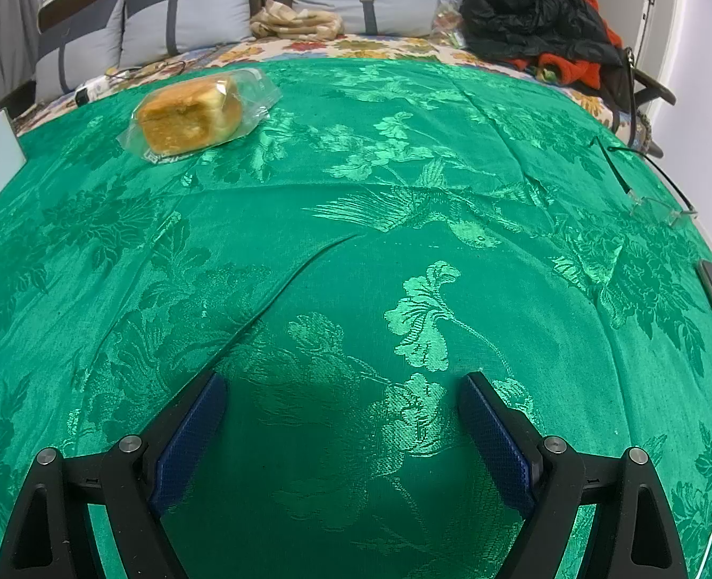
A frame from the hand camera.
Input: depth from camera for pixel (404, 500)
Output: 9.4cm
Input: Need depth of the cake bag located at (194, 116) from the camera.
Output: 19.6cm
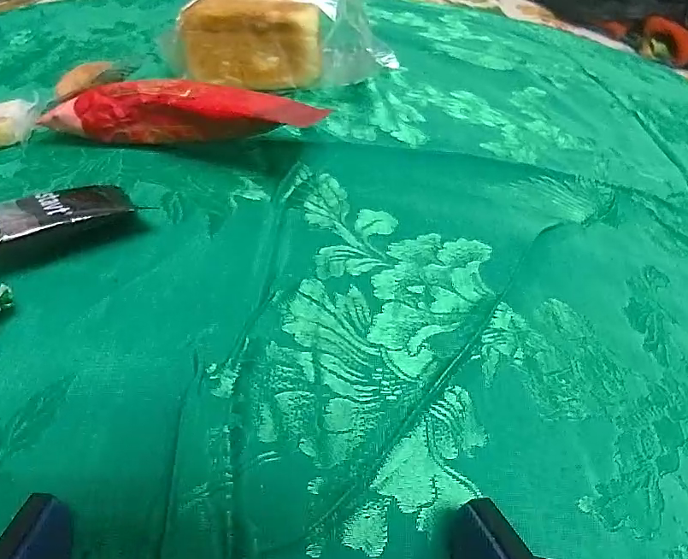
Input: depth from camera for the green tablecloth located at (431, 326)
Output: 16.1cm
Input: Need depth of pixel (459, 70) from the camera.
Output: 33.9cm
